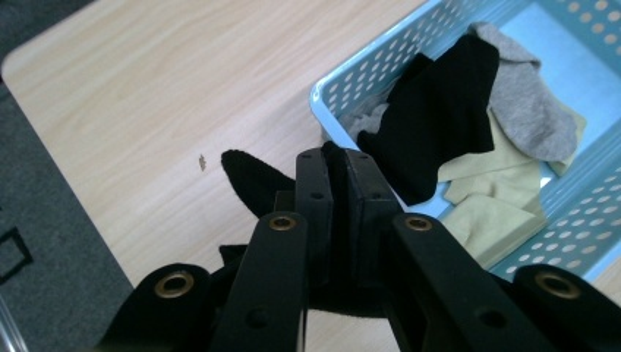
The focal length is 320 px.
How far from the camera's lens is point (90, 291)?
2.906 ft

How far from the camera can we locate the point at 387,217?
84 mm

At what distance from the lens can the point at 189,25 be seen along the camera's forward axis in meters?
0.33

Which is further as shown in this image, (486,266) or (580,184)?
(580,184)

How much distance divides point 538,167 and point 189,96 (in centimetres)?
33.8

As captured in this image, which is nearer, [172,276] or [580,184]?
[172,276]

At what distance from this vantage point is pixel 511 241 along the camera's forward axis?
10.52 inches

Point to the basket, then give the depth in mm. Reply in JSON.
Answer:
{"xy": [344, 85], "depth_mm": 250}

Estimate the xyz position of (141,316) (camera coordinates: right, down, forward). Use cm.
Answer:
(-2.9, 2.4, 5.3)

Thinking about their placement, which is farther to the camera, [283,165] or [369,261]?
[283,165]

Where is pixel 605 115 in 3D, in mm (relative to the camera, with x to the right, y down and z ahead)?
(285, -59, 305)

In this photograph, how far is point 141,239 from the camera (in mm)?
286

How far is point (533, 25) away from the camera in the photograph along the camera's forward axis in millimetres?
325

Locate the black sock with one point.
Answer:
[252, 178]

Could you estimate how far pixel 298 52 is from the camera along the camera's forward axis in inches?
12.74

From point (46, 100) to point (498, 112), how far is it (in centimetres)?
44.0

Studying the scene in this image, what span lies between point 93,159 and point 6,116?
3.391 ft

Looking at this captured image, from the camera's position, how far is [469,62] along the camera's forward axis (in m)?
0.24

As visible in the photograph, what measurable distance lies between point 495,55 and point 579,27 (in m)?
0.15
